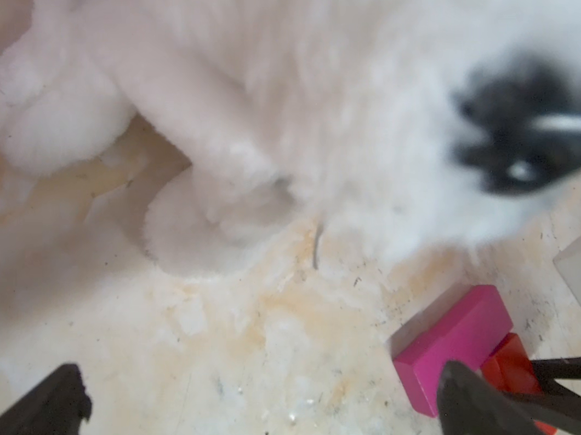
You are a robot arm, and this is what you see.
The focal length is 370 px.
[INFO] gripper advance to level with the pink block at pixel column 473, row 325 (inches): 3.9
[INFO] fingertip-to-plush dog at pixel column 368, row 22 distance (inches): 3.4
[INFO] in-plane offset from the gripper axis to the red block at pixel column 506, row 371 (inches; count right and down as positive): (6.2, 4.7)
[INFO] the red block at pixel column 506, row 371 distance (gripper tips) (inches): 8.6
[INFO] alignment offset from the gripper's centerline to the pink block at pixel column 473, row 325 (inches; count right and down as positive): (5.2, 3.6)
